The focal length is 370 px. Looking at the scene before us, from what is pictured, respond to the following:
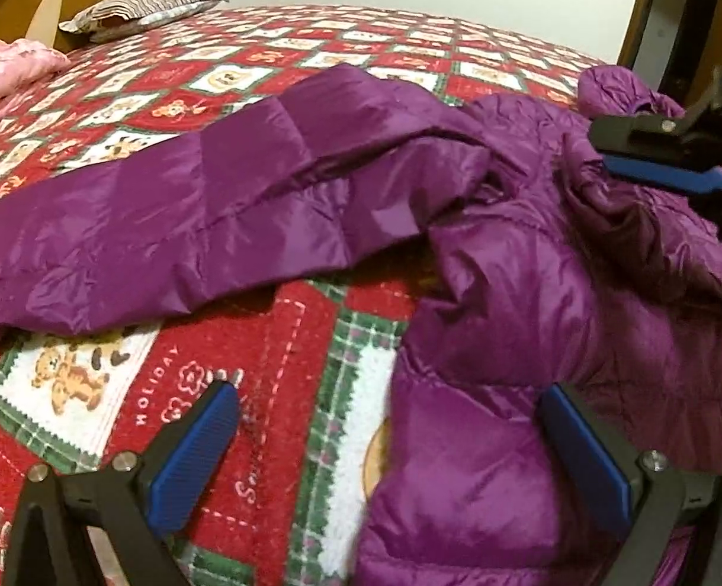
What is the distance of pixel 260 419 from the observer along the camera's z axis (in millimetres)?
98

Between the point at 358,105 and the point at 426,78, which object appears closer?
the point at 358,105

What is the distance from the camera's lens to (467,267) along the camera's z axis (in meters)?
0.12

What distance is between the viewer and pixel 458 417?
95 millimetres

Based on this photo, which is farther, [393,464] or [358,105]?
[358,105]

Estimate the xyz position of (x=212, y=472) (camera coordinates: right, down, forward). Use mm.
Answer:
(-43, 51, 89)

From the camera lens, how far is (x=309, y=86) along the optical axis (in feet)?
0.64

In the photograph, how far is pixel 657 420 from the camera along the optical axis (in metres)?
0.09

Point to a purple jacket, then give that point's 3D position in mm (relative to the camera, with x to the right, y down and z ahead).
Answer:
[488,292], at (40, 0, 108)

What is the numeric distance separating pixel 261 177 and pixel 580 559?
184 mm

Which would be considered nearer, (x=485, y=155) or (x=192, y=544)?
(x=192, y=544)

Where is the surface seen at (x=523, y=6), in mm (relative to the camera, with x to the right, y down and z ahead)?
(862, -1584, 1379)

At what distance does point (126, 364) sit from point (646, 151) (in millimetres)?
199

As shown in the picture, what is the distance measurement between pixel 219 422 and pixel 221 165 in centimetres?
13.2

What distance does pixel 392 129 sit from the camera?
14.3 cm

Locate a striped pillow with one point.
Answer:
[145,5]

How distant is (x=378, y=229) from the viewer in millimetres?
133

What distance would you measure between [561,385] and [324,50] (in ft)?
1.67

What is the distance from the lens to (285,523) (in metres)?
0.08
